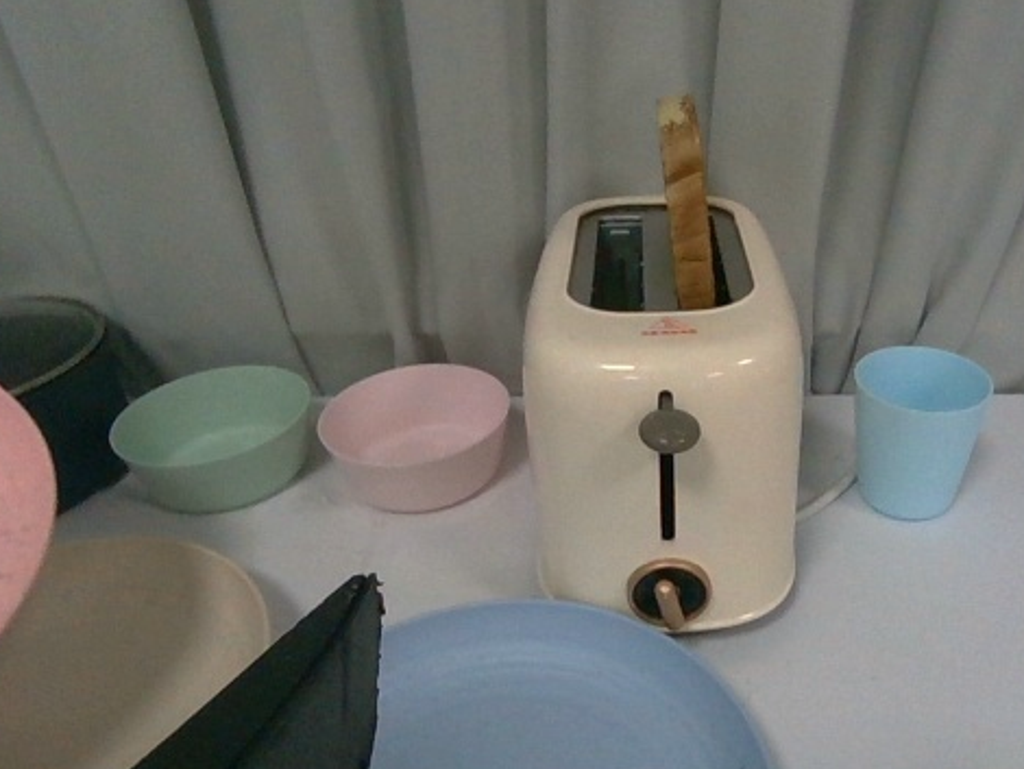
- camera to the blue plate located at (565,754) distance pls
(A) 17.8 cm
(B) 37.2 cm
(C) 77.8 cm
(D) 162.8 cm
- B
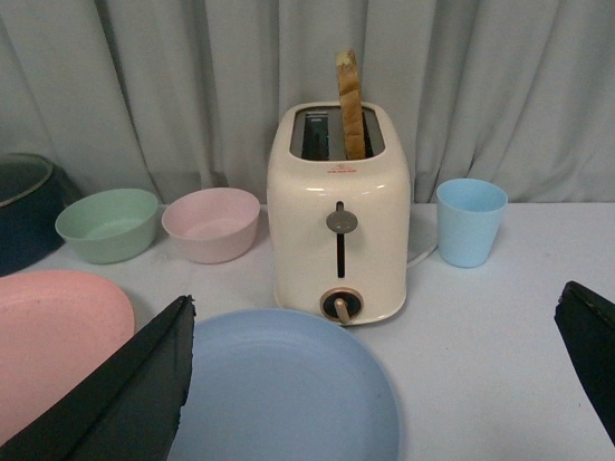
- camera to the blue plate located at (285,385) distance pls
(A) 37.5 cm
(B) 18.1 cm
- A
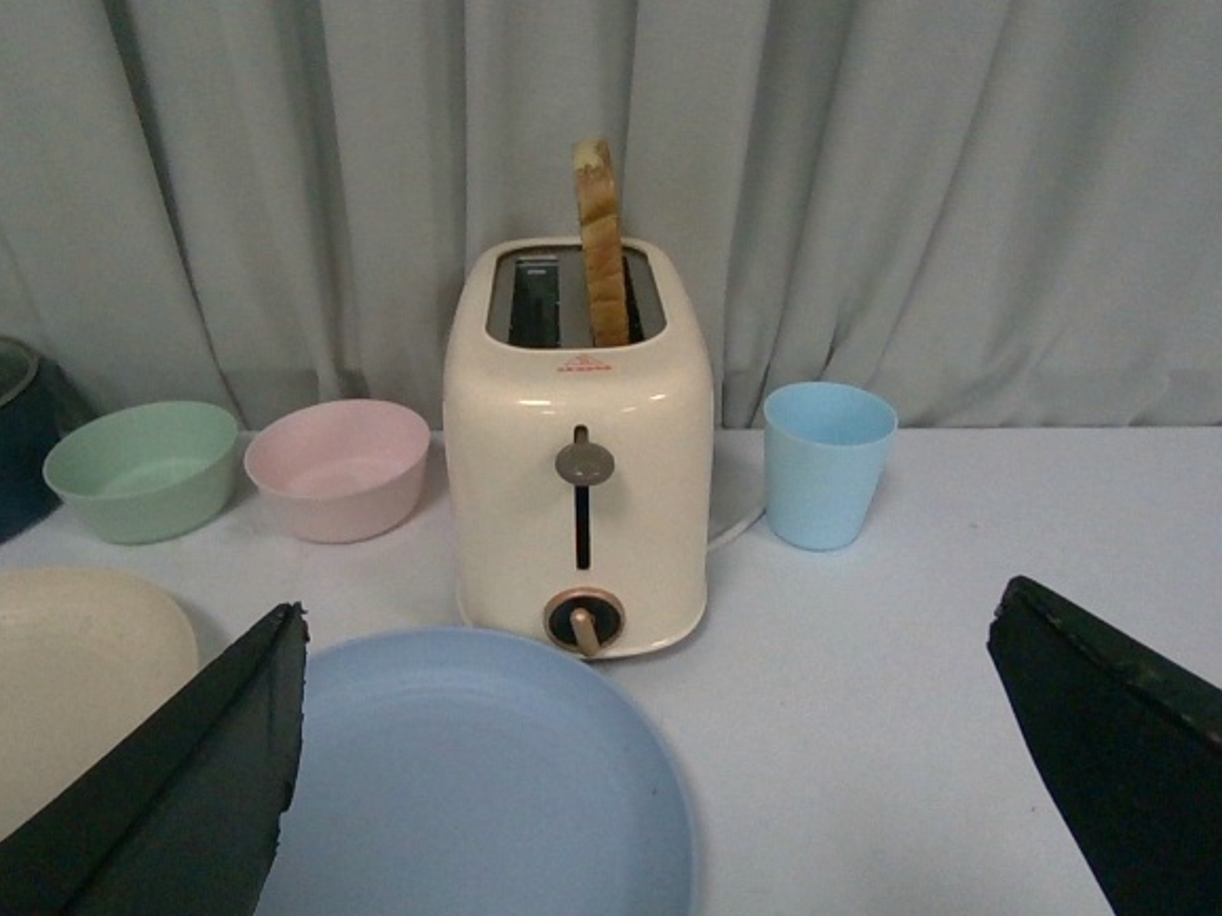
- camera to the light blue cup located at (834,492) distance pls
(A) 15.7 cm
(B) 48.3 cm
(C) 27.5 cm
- B
